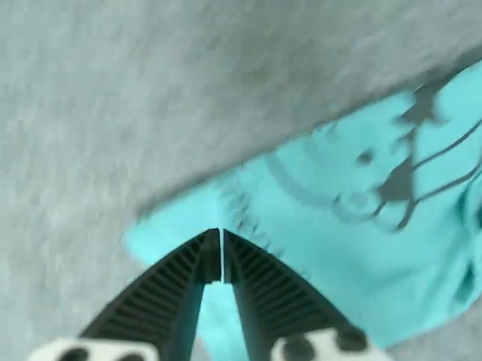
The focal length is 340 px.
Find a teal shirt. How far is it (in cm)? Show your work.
Position in the image: (354, 263)
Edges: (297, 137), (390, 345)
Size in pixels = sqrt((390 - 297)**2 + (345 - 137)**2) = 228 px
Actual size ~ 15.1 cm
Depth = focal length * actual size / size in pixels = 340 * 15.1 / 228 = 22.5 cm
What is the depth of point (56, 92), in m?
0.203
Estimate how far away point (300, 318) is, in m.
0.086
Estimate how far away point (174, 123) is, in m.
0.205
